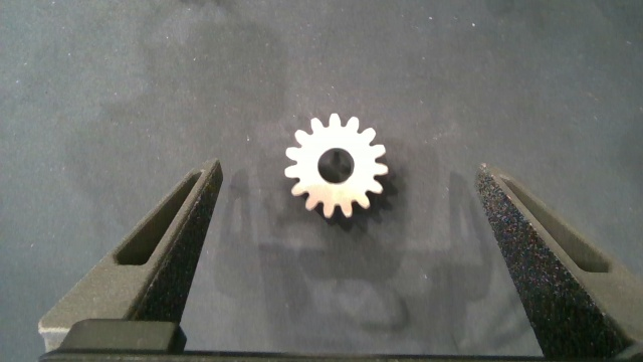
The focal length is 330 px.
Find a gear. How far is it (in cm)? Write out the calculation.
Pixel: (336, 139)
Opposite edges: (286, 168), (379, 163)
Size in pixels = √((379 − 286)² + (168 − 163)²) = 93 px
Real size ≈ 3.9 cm
Distance from the camera = focal length × real size ÷ size in pixels = 330 × 3.9 ÷ 93 = 13.8 cm
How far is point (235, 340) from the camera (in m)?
0.162
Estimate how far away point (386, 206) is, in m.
0.160
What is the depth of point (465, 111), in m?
0.159
